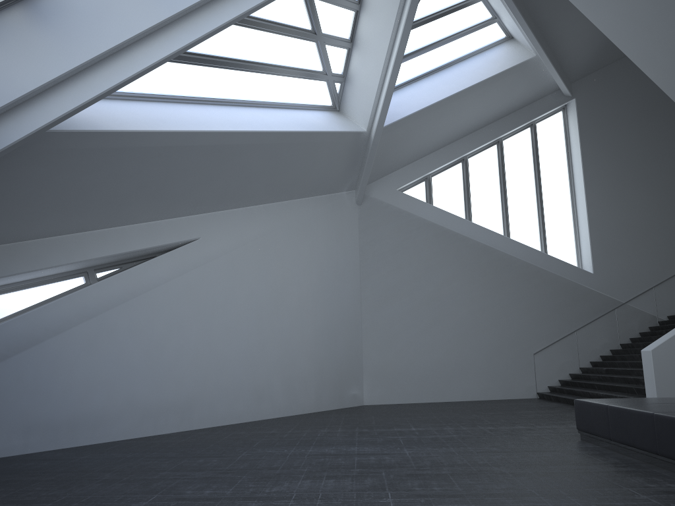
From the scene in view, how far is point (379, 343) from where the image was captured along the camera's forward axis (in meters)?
16.2

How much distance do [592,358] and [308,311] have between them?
367 inches

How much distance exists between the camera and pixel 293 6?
11.7 m

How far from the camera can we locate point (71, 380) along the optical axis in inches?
350

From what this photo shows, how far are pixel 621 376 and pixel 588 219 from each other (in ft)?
20.0

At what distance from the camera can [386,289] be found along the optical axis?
1650 centimetres

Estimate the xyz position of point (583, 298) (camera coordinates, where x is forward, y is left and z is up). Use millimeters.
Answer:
(18012, -7586, -1391)

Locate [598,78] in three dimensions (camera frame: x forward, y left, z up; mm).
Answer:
(19709, -8812, 5878)

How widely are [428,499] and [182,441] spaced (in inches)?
210

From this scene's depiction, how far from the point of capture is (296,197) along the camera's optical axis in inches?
568

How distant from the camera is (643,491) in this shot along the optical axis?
517 centimetres

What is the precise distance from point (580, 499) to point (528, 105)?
52.5 ft

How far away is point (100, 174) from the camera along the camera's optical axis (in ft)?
30.2

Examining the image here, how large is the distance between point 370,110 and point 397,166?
2.91 meters

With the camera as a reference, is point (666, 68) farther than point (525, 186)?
No

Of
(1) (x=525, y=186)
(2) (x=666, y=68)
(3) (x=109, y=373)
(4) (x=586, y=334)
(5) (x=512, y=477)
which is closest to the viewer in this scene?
(5) (x=512, y=477)

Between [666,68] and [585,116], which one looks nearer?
[666,68]

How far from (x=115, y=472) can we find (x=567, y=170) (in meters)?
17.2

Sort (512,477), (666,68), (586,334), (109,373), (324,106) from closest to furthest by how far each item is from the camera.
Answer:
(512,477)
(109,373)
(666,68)
(324,106)
(586,334)

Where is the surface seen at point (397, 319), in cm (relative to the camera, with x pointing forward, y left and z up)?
(1642, -168, -188)

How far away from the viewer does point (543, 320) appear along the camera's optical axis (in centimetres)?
1754

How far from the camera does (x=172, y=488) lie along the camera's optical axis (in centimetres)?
571

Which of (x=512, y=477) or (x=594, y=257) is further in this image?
(x=594, y=257)
